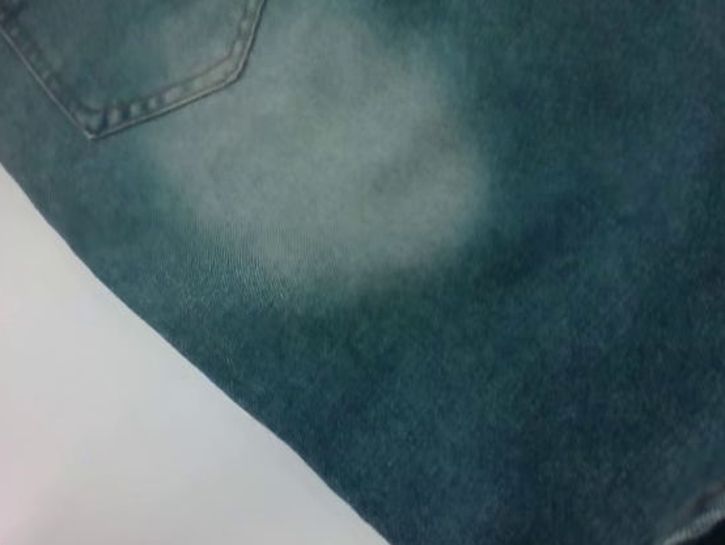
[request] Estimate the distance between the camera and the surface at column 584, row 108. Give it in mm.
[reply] Depth: 247 mm.
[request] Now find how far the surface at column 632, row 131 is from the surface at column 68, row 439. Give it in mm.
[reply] Straight line: 221 mm.
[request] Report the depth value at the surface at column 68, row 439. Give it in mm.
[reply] 291 mm from the camera.
